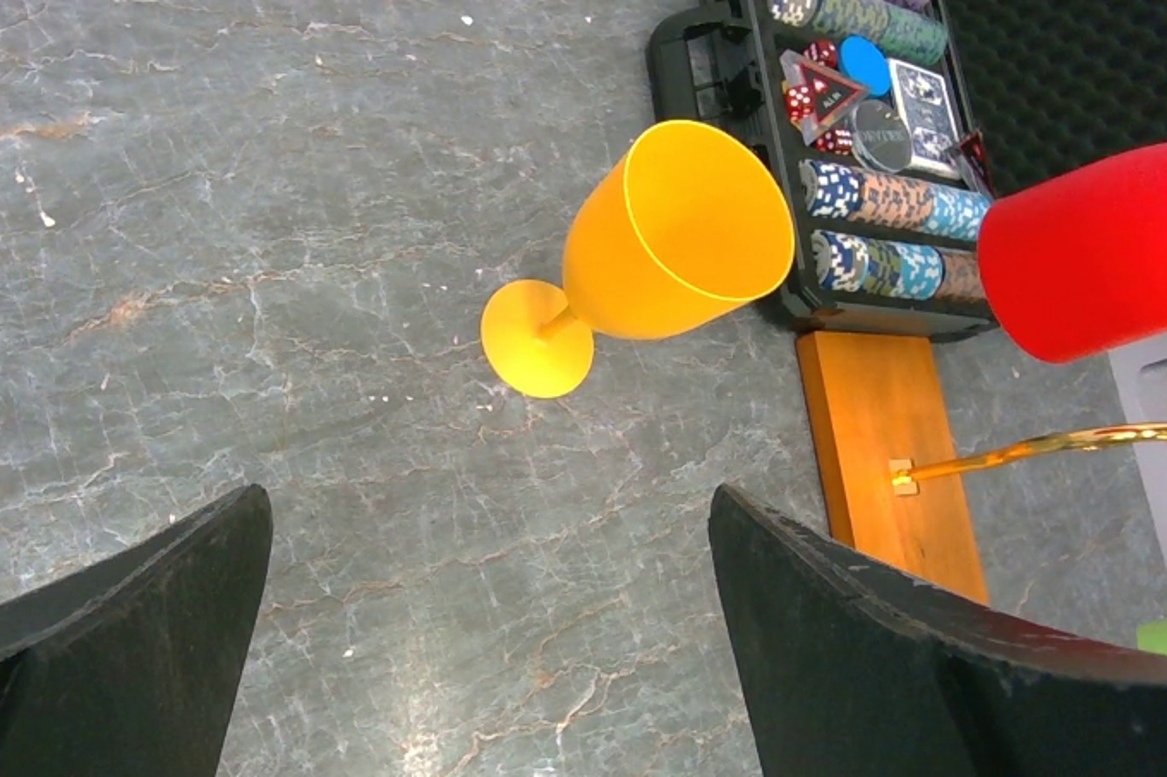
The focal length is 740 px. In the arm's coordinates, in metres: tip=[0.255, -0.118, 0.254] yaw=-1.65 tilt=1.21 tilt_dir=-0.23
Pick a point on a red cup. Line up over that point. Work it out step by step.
Red cup: at (1100, 240)
Spot straight below the gripper: (309, 584)
Offset right in the image ≈ 0.275 m
Offset up in the image ≈ 0.129 m
Image right, in the arm's axes = (cos(yaw), sin(yaw)) = (cos(-1.65), sin(-1.65)) = (-0.079, -0.997)
Image up, in the arm's axes = (-sin(yaw), cos(yaw)) = (0.997, -0.079)
Move = offset right * image right + offset up * image up = 0.275 * (-0.079, -0.997) + 0.129 * (0.997, -0.079) = (0.107, -0.284) m
New position = tip + move = (0.255, -0.118) + (0.107, -0.284) = (0.362, -0.402) m
Length of the move = sqrt(0.107^2 + (-0.284)^2) = 0.303 m
Lined up to begin with (within 0.02 m)? 0.303 >= 0.02, so no
